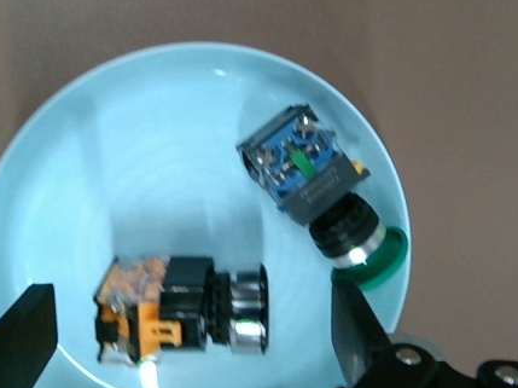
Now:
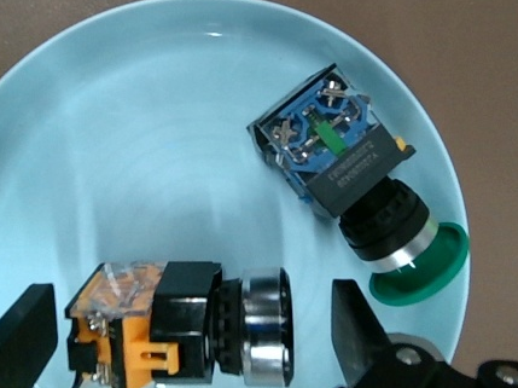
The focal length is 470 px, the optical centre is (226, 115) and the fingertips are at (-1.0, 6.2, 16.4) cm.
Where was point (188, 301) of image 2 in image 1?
[188, 290]
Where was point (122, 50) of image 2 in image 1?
[134, 85]
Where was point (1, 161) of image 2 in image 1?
[36, 174]
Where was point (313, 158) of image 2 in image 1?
[289, 180]
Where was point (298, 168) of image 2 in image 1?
[277, 188]
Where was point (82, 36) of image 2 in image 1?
[103, 76]
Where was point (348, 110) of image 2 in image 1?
[318, 141]
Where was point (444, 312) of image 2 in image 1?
[389, 297]
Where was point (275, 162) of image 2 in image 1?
[258, 181]
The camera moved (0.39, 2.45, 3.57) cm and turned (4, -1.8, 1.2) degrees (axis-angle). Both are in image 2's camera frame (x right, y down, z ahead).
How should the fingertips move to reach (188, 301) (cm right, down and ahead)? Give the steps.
Same point in image 1: (188, 290)
Lens distortion: small
With the camera's turn undone = (188, 290) rotated by (-4, 1.8, -1.2) degrees = (206, 329)
Shift in y = 329 - 301 = 28 px
Pixels from centre = 329 - 115 = 214 px
Depth = (focal length × move down - pixels from centre × move ahead) / shift = (470 × 2.45 - 214 × 3.57) / 28 = (1151.5 - 763.98) / 28 = 387.52 / 28 = 13.8 cm
Right of the camera = (x - centre x) × depth / focal length = (188 - 226) × 13.8 / 470 = -1.1 cm
Down from the camera = (y - centre y) × depth / focal length = (301 - 115) × 13.8 / 470 = 5.5 cm
From the fingertips = (right, down, depth) - fingertips = (-1.1, 5.5, 13.8) - (-1.0, 6.2, 16.4) = (-0.1, -0.7, -2.6) cm
Would the fingertips close on that exact spot? maybe
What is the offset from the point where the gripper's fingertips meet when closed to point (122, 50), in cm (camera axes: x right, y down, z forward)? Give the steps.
Same point in image 1: (134, 85)
Lens distortion: small
With the camera's turn undone = (134, 85) rotated by (-4, 1.8, -1.2) degrees = (149, 120)
Shift in y = 120 - 50 = 70 px
Pixels from centre = 120 - 115 = 5 px
Depth = (focal length × move down - pixels from centre × move ahead) / shift = (470 × 2.45 - 5 × 3.57) / 70 = (1151.5 - 17.85) / 70 = 1133.65 / 70 = 16.2 cm
Right of the camera = (x - centre x) × depth / focal length = (122 - 226) × 16.2 / 470 = -3.6 cm
Down from the camera = (y - centre y) × depth / focal length = (50 - 115) × 16.2 / 470 = -2.2 cm
From the fingertips = (right, down, depth) - fingertips = (-3.6, -2.2, 16.2) - (-1.0, 6.2, 16.4) = (-2.6, -8.4, -0.2) cm
Would the fingertips close on that exact spot? no
